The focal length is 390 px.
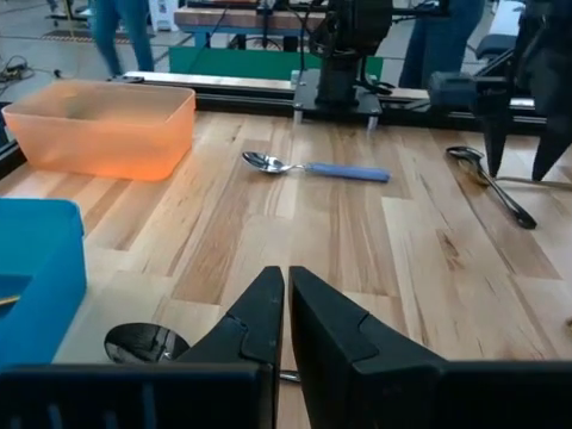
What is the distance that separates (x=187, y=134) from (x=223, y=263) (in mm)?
208

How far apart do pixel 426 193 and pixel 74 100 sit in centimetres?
44.2

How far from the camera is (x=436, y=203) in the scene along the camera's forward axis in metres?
0.410

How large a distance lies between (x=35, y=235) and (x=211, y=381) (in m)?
0.289

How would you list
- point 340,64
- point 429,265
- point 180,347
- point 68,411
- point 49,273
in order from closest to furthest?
point 68,411 → point 49,273 → point 180,347 → point 429,265 → point 340,64

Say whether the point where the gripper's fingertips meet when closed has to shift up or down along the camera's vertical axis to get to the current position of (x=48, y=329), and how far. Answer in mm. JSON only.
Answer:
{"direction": "down", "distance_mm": 50}

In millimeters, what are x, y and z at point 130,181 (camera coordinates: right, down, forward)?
(-170, -36, 407)

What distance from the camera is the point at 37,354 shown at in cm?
21.2

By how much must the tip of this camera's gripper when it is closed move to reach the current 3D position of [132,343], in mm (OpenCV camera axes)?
(-94, 59, 118)

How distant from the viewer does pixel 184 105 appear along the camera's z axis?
0.425 m

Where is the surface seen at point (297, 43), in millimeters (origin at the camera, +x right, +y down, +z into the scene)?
(40, -655, 1492)

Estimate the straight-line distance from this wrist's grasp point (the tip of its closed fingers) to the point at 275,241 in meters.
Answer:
0.232

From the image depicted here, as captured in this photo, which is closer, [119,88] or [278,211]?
[278,211]

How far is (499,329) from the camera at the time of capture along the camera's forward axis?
28.0 cm

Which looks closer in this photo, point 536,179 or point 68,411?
point 68,411

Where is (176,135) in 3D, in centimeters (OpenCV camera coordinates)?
(-12.2, -8.8, 42.0)

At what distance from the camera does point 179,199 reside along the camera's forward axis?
38.5 cm

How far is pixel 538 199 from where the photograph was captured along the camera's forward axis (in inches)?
16.93

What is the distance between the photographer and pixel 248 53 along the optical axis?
136.5 cm

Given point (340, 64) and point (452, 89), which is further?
point (340, 64)

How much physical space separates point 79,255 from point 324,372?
0.792ft

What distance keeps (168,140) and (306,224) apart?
17.0 cm

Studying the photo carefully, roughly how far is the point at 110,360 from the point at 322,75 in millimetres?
469

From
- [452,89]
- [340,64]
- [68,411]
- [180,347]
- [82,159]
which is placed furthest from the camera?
[340,64]

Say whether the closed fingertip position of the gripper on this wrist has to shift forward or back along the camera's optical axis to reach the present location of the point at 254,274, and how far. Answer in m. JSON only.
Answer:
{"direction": "forward", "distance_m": 0.196}

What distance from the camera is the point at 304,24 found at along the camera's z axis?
1387mm

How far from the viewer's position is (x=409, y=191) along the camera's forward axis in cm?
42.7
